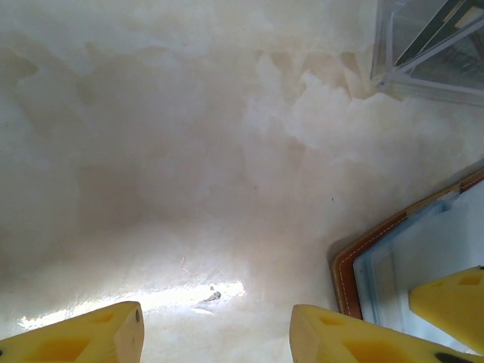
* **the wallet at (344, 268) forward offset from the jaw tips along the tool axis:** 6.1 cm.
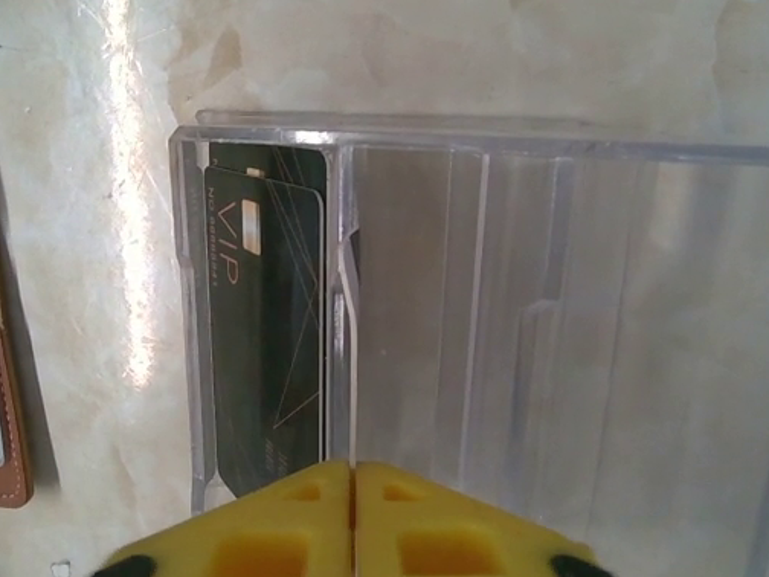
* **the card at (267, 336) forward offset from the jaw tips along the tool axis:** 3.9 cm.
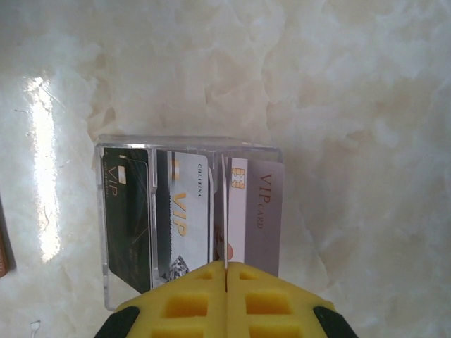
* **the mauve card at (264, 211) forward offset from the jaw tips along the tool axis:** 5.5 cm.
